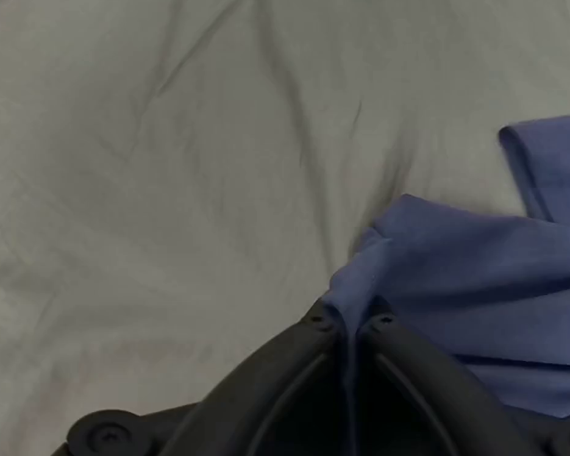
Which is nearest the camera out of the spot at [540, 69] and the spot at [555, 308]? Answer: the spot at [555, 308]
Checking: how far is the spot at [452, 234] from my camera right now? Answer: roughly 132 mm
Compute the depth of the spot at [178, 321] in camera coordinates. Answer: roughly 137 mm
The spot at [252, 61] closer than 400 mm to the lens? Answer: yes
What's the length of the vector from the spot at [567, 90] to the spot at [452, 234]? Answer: roughly 165 mm
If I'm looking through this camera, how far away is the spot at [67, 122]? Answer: roughly 179 mm
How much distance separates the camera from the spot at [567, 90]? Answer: roughly 172 mm
